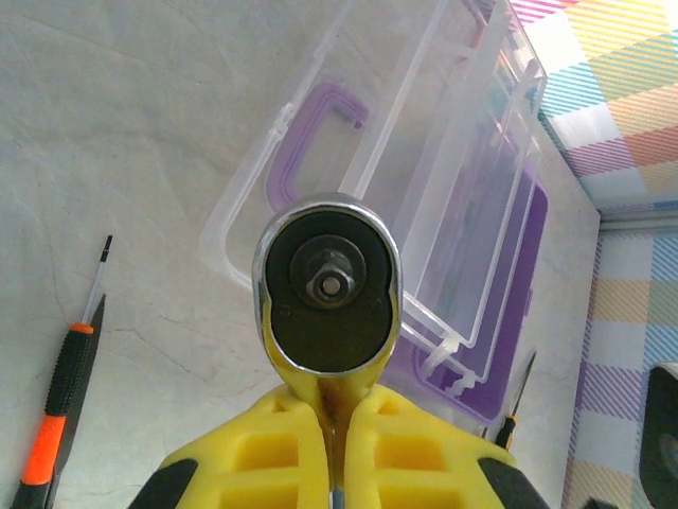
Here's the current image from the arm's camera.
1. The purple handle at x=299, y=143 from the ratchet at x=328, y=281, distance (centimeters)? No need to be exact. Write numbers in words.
twenty-six centimetres
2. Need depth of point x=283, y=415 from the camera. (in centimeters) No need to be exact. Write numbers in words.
eight centimetres
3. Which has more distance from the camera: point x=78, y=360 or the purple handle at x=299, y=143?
the purple handle at x=299, y=143
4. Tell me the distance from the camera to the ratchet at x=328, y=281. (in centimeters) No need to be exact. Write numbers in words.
eight centimetres
